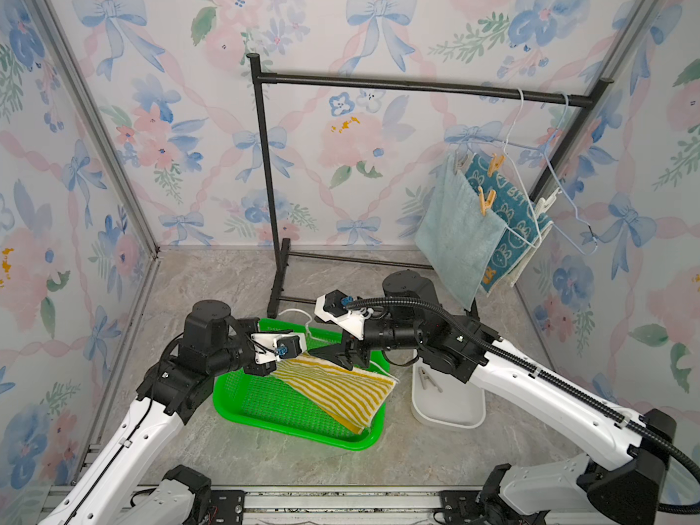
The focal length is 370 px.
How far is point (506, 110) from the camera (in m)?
0.93
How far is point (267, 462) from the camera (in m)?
0.82
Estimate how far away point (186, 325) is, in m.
0.53
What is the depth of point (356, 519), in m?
0.75
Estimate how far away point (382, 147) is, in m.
1.00
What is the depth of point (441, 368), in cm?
51.6
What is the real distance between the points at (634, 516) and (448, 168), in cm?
75.2
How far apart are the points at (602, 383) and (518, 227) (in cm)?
42.4
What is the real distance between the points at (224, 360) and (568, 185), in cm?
99.6
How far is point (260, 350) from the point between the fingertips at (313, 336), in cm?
10.0
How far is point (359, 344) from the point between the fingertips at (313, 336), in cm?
10.6
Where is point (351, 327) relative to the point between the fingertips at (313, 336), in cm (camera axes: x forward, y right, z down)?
-9.3, 5.7, -2.7
